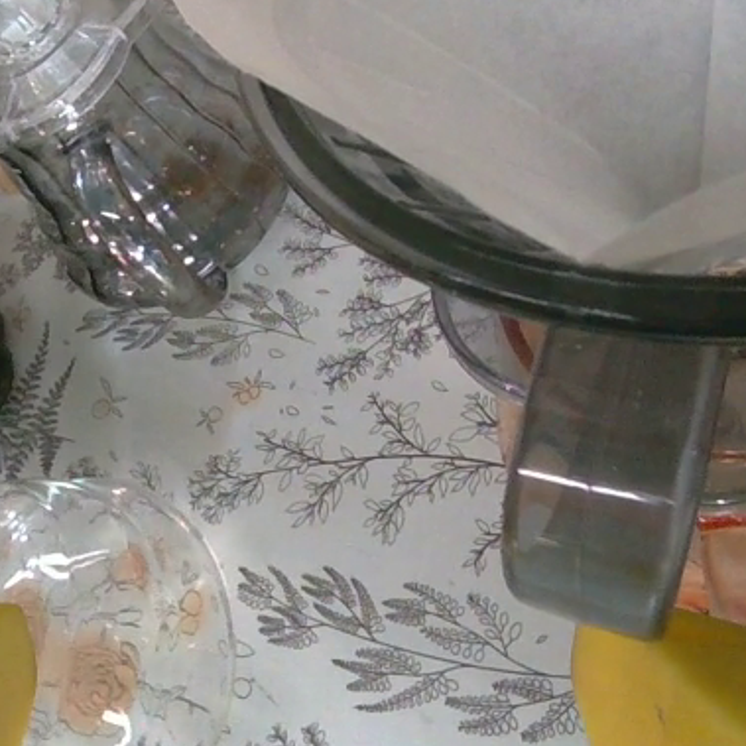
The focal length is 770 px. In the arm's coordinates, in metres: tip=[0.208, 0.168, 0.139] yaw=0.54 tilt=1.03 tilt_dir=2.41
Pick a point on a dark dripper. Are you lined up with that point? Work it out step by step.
Dark dripper: at (615, 500)
Going straight down, the gripper lands at: (523, 706)
Error right in the image ~ 0.039 m
Error up in the image ~ 0.006 m
Image right, in the arm's axes = (cos(yaw), sin(yaw)) = (cos(0.54), sin(0.54)) = (0.858, 0.514)
Image up, in the arm's axes = (-sin(yaw), cos(yaw)) = (-0.514, 0.858)
Move = error right * image right + error up * image up = 0.039 * (0.858, 0.514) + 0.006 * (-0.514, 0.858) = (0.030, 0.025) m
Goal = tip + move = (0.208, 0.168) + (0.030, 0.025) = (0.238, 0.193) m
Distance to move = sqrt(0.030**2 + 0.025**2) = 0.039 m
Lined up (within 0.02 m)? 0.039 >= 0.02, so no
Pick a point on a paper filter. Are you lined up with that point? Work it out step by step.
Paper filter: at (504, 30)
Going straight down, the gripper lands at: (523, 706)
Error right in the image ~ 0.040 m, ignoring height (the point only appears left of the landing spot because of the viewpoint)
Error up in the image ~ 0.074 m
Image right, in the arm's axes = (cos(yaw), sin(yaw)) = (cos(0.54), sin(0.54)) = (0.858, 0.514)
Image up, in the arm's axes = (-sin(yaw), cos(yaw)) = (-0.514, 0.858)
Move = error right * image right + error up * image up = 0.040 * (0.858, 0.514) + 0.074 * (-0.514, 0.858) = (-0.004, 0.084) m
Goal = tip + move = (0.208, 0.168) + (-0.004, 0.084) = (0.204, 0.252) m
Distance to move = sqrt((-0.004)**2 + 0.084**2) = 0.084 m
Lined up (within 0.02 m)? 0.084 >= 0.02, so no
